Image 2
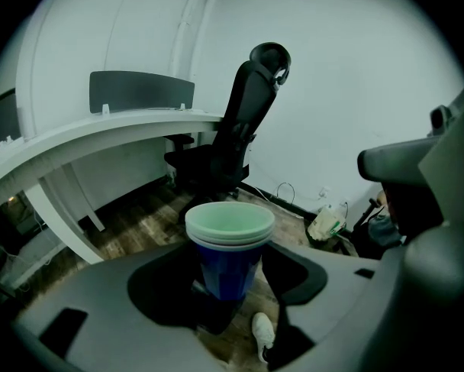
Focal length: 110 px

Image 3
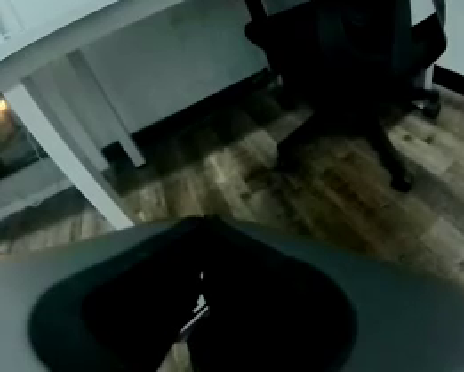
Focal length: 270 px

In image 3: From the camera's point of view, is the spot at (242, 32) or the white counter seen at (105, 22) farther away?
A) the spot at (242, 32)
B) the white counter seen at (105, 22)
A
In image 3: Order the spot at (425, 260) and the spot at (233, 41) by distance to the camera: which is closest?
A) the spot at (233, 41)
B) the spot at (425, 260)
B
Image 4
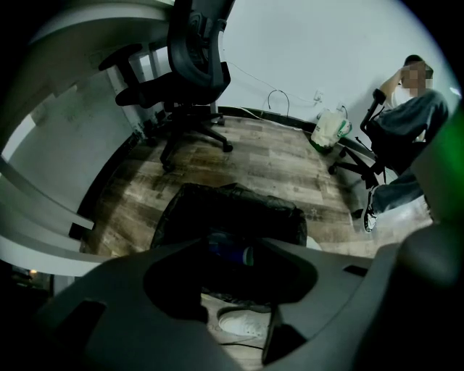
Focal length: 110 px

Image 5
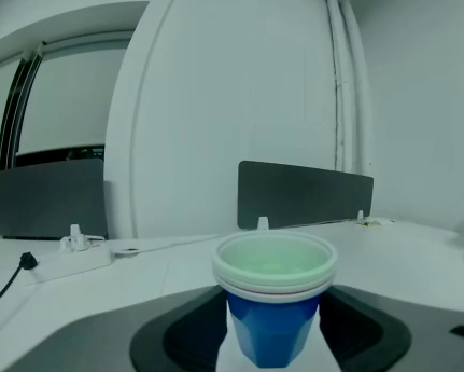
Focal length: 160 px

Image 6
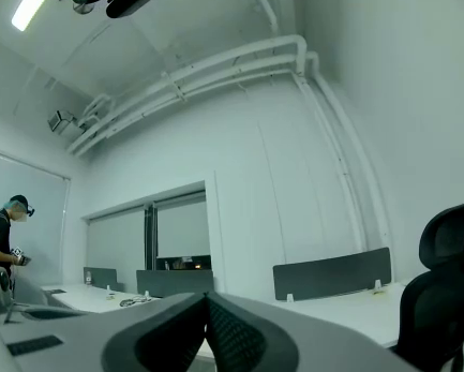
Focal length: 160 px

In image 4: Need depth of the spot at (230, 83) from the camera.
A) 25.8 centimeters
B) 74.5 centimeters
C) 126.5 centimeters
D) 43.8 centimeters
B
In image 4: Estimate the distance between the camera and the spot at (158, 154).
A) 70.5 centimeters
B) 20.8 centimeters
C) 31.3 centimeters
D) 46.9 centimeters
A
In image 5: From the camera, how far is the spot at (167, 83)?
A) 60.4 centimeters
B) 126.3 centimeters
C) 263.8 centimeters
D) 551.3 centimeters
A
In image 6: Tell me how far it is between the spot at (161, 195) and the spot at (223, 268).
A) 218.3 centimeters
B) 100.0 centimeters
B
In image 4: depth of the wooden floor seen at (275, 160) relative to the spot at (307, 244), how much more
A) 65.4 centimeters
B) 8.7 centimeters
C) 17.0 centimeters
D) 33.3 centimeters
D
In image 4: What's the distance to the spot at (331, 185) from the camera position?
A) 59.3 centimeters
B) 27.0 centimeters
A
